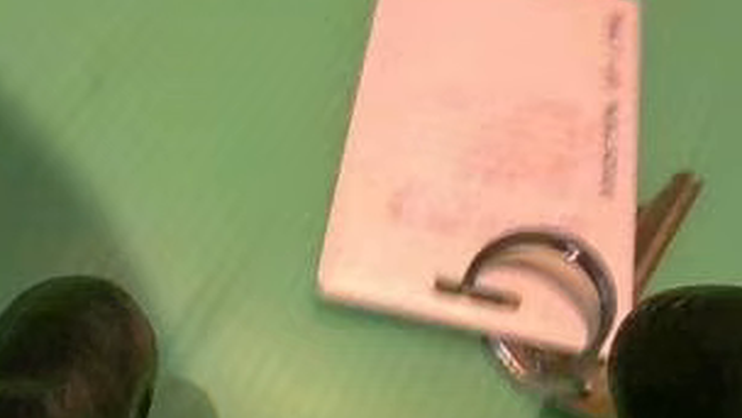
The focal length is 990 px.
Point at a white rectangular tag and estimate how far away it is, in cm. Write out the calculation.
Location: (494, 160)
Edge pixels: (352, 118), (636, 180)
Apparent span = √((636 − 352)² + (180 − 118)²) = 291 px
True span ≈ 4.9 cm
Distance = focal length × true span ÷ apparent span = 990 × 4.9 ÷ 291 = 16.7 cm
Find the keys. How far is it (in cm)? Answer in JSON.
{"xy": [591, 304], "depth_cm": 15.1}
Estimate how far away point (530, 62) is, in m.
0.18
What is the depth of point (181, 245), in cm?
15.4
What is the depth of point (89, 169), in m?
0.16
